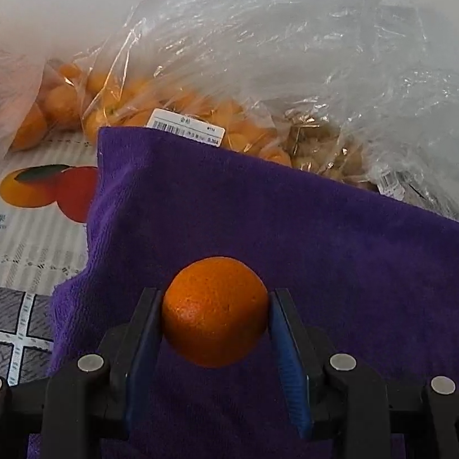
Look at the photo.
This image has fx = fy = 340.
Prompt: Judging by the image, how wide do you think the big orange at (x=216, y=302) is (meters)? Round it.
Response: 0.03

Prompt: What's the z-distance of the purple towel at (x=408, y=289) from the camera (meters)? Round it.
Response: 0.22

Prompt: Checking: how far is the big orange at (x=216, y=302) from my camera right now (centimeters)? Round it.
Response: 10

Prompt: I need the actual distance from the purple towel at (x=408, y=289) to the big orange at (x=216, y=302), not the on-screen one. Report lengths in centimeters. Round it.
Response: 19

